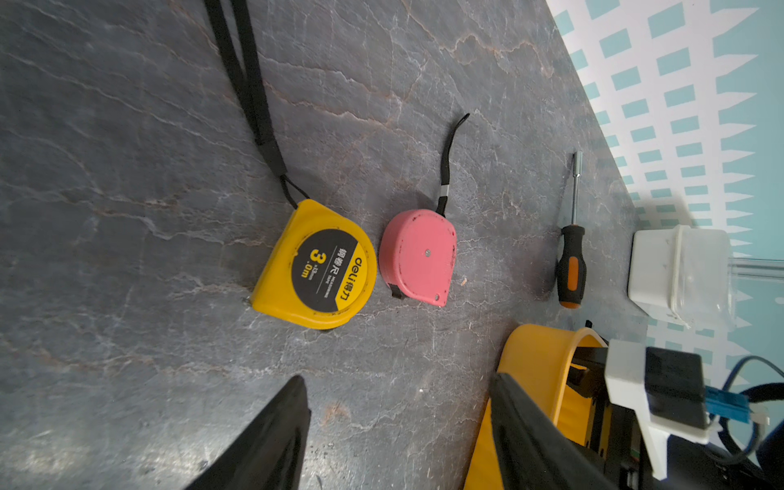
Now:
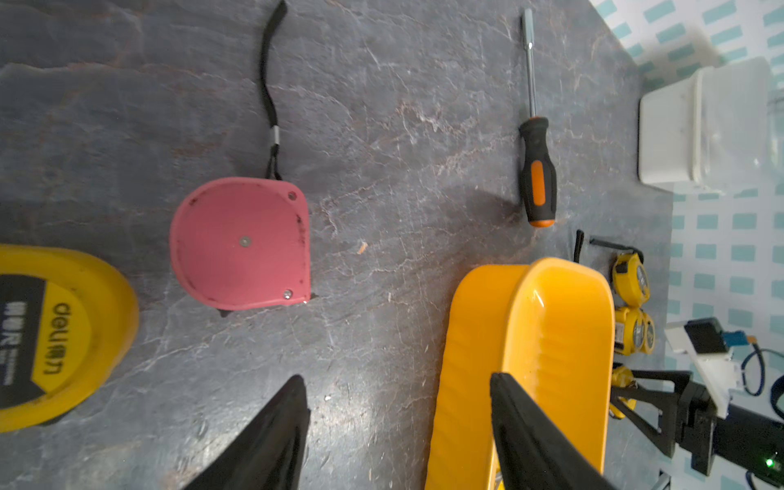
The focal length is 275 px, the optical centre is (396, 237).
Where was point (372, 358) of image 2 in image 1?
[451, 370]
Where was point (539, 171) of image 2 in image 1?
[575, 264]
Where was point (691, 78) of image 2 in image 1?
[674, 229]
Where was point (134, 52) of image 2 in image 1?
[394, 120]
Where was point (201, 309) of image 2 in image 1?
[378, 290]
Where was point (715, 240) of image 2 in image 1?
hidden
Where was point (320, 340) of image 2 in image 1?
[427, 342]
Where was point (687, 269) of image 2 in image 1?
hidden
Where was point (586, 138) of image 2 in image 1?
[598, 250]
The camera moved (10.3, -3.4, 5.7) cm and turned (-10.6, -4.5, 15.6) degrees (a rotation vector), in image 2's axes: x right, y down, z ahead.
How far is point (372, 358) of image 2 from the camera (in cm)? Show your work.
Match in image 1: (451, 370)
Lens distortion: small, but non-square pixels can throw off triangulation
Estimated depth ≈ 18.7 cm
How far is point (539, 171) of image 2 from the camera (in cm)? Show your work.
Match in image 1: (575, 264)
Lens distortion: small
Without the rotation = (575, 264) rotated by (10.6, 4.5, -15.6) degrees = (604, 158)
Parallax in x = 604 - 539 = 65 px
Pixels from centre = 604 - 396 = 208 px
Depth = (focal length · move right - pixels from centre · move ahead) / parallax = (275 · 10.3 - 208 · 5.7) / 65 = (2832.5 - 1185.6) / 65 = 1646.9 / 65 = 25.3 cm
